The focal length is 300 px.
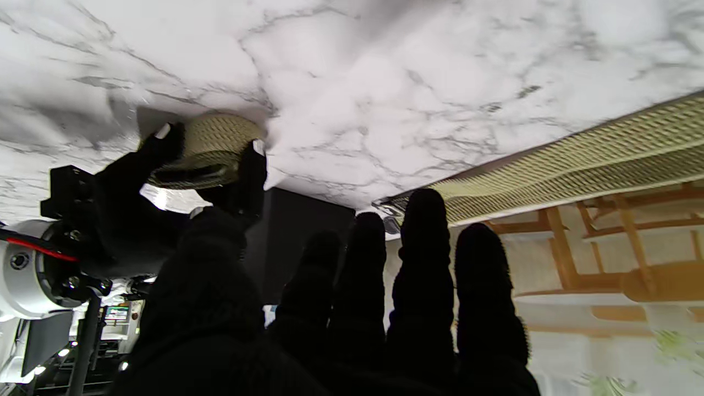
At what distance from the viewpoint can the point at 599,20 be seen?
0.494 feet

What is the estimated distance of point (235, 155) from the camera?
0.241m

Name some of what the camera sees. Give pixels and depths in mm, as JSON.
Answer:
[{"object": "flat belt", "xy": [572, 165], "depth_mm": 265}]

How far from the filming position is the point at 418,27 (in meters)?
0.159

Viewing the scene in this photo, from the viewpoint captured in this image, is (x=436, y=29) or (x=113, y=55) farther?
(x=113, y=55)

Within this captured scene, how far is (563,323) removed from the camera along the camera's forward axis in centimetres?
49.4

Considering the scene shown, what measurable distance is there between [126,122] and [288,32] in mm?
178

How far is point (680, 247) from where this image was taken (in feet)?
1.416

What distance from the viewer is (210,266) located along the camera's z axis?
0.223ft

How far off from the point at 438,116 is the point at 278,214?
22.9 centimetres

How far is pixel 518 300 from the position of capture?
549 mm

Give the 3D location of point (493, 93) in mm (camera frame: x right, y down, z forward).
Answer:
(102, -81, 207)

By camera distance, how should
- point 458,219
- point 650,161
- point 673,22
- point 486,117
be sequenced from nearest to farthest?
point 673,22 < point 486,117 < point 650,161 < point 458,219

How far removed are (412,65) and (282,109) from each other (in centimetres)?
10.0

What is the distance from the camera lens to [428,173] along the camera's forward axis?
336 millimetres

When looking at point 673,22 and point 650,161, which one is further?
point 650,161

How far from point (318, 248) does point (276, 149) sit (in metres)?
0.187

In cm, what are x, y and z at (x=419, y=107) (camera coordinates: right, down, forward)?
(5.5, -7.7, 22.4)
